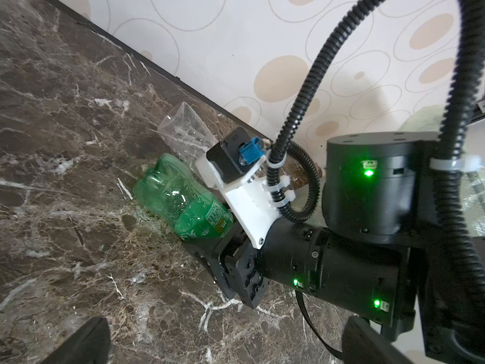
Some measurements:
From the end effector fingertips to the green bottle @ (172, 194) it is 7.0 in.
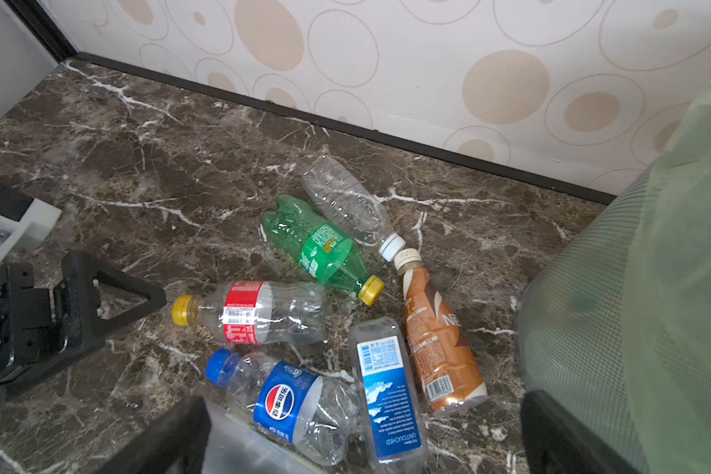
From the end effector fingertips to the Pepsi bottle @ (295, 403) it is 8.9 in.
